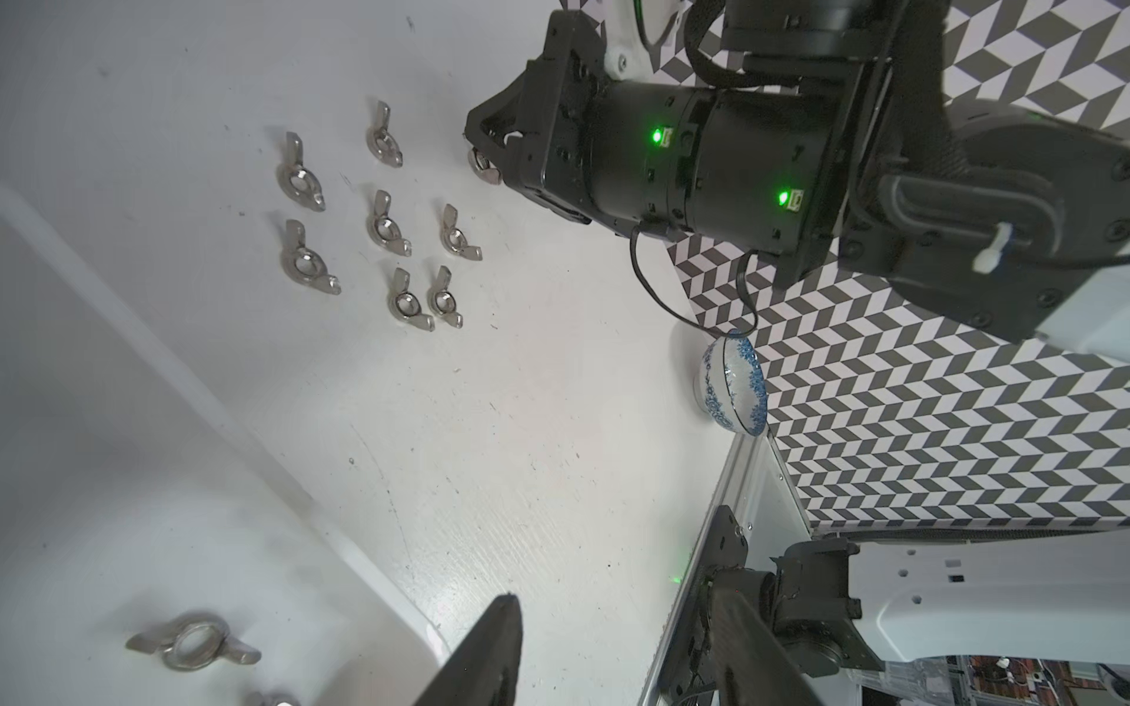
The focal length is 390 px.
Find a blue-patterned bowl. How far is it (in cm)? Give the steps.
Pixel: (720, 390)
Edges: (728, 429), (733, 338)
Size in pixels = √((733 − 728)² + (429 − 338)²) = 91 px
Real size ≈ 10.1 cm
Depth = focal length × real size / size in pixels = 390 × 10.1 / 91 = 43.3 cm
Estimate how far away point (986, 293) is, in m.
0.13
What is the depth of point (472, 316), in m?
0.24
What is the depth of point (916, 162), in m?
0.13
